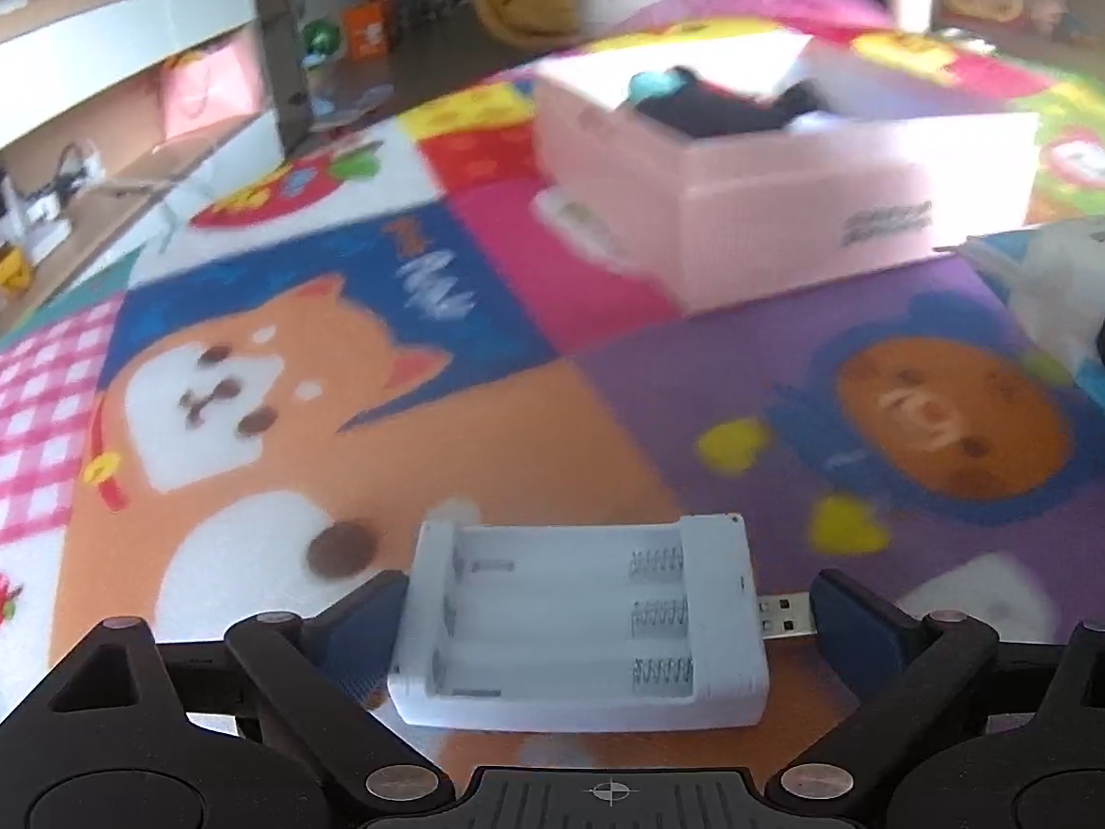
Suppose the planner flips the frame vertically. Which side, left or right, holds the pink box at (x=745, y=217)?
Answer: right
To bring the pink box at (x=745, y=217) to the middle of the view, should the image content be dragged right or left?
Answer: left
